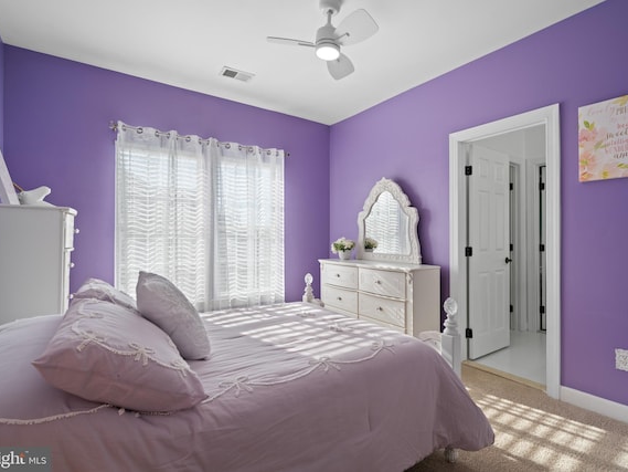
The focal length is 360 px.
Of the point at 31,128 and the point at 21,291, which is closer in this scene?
the point at 21,291

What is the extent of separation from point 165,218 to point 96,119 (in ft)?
3.51

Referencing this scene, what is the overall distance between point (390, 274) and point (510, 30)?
2.22 metres

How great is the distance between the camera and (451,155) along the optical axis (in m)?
3.38

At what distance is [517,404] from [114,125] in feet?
13.7

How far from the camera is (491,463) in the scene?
6.09ft

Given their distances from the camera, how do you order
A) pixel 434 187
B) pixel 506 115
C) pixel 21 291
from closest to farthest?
pixel 21 291 < pixel 506 115 < pixel 434 187

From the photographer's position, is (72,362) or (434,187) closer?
(72,362)

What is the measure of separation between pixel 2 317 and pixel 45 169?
4.65 ft

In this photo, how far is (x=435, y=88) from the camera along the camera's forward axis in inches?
139

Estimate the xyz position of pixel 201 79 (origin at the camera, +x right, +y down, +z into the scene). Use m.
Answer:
(-1.13, -1.58, 3.63)

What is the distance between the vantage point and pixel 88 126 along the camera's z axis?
3.35 meters

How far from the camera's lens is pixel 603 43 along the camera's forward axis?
236 centimetres

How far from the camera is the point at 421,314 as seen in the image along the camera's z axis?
3.25 metres

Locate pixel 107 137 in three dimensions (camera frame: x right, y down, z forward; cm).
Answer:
(-194, -93, 344)

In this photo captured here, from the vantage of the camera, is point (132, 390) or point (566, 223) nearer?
point (132, 390)

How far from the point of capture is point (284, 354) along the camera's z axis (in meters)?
1.65

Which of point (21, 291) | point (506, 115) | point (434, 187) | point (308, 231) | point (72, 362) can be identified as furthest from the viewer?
point (308, 231)

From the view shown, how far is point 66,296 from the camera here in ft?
8.40

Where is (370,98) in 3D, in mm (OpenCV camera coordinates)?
(659, -1588, 4098)

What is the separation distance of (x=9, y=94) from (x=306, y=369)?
3.42 metres

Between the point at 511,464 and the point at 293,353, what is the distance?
1347 millimetres

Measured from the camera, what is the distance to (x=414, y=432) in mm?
1561
